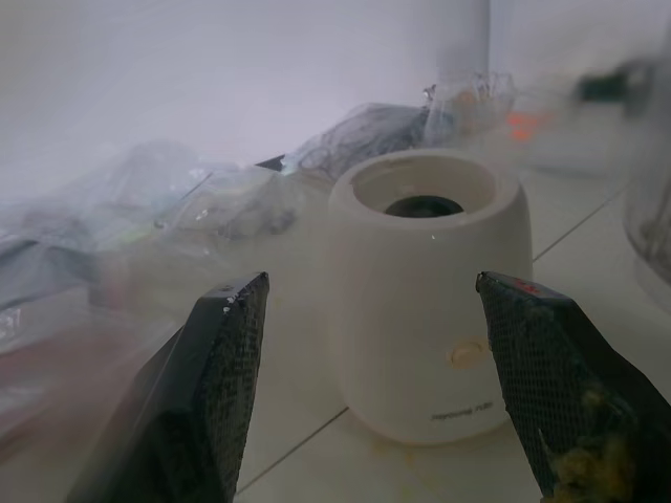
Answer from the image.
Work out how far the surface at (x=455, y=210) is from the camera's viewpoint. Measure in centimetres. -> approx. 24.5 cm
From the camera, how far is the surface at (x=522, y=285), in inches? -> approx. 3.5 in
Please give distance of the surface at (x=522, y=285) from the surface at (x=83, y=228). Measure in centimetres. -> approx. 43.3 cm
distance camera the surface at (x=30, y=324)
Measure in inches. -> approx. 12.4 in
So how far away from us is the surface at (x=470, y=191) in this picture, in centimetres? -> approx. 24.8 cm
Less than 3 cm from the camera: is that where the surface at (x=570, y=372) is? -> no
